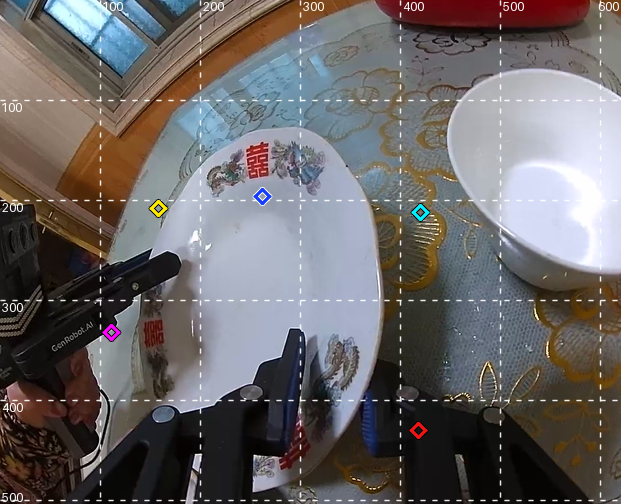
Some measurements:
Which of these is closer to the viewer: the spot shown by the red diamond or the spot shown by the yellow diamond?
Going with the spot shown by the red diamond.
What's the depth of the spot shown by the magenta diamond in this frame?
I'd estimate 13 in.
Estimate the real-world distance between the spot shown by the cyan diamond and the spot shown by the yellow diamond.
approx 15 in
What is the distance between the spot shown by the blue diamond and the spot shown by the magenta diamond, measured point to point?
I get 14 in.
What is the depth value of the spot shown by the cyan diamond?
Depth: 7 in.
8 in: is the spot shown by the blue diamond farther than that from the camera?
No.
